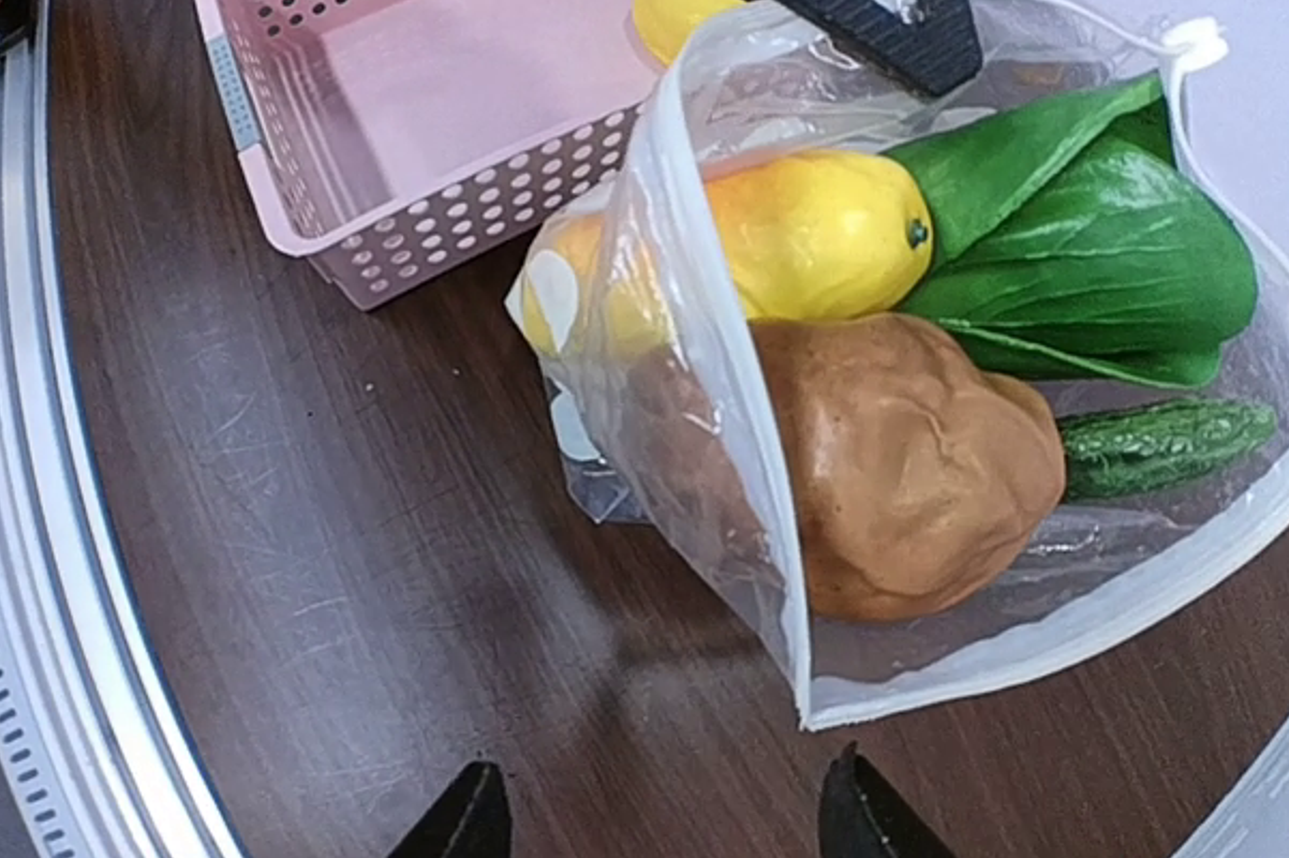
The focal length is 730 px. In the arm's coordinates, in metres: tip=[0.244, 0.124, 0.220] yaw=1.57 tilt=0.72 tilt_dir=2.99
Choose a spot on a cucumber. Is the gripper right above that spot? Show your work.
Cucumber: pixel (1169, 440)
Spot straight below the gripper: (603, 682)
Gap right in the image ≈ 0.117 m
Gap up in the image ≈ 0.056 m
Image right, in the arm's axes = (cos(yaw), sin(yaw)) = (cos(1.57), sin(1.57)) = (0.001, 1.000)
Image up, in the arm's axes = (-sin(yaw), cos(yaw)) = (-1.000, 0.001)
Move = gap right · image right + gap up · image up = 0.117 · (0.001, 1.000) + 0.056 · (-1.000, 0.001) = (-0.056, 0.117) m
Goal = tip + move = (0.244, 0.124) + (-0.056, 0.117) = (0.188, 0.241) m
Length of the move = √((-0.056)² + 0.117²) = 0.130 m
Lined up (within 0.02 m)? 0.130 ≥ 0.02, so no
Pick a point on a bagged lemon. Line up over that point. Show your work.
Bagged lemon: pixel (816, 228)
Spot straight below the gripper: (603, 682)
Gap right in the image ≈ 0.036 m
Gap up in the image ≈ 0.102 m
Image right, in the arm's axes = (cos(yaw), sin(yaw)) = (cos(1.57), sin(1.57)) = (0.001, 1.000)
Image up, in the arm's axes = (-sin(yaw), cos(yaw)) = (-1.000, 0.001)
Move = gap right · image right + gap up · image up = 0.036 · (0.001, 1.000) + 0.102 · (-1.000, 0.001) = (-0.102, 0.036) m
Goal = tip + move = (0.244, 0.124) + (-0.102, 0.036) = (0.142, 0.160) m
Length of the move = √((-0.102)² + 0.036²) = 0.108 m
Lined up to begin with (within 0.02 m)? 0.108 ≥ 0.02, so no
